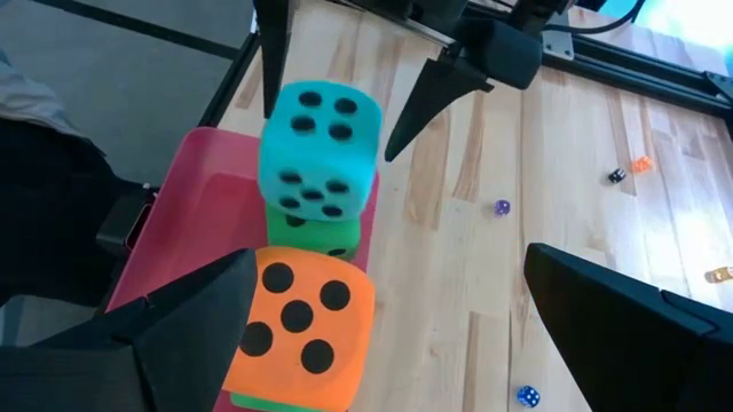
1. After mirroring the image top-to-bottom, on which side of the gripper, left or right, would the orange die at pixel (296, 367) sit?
Left.
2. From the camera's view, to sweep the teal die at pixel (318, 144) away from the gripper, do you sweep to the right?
No.
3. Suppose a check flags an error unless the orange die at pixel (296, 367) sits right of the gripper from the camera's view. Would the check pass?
No.
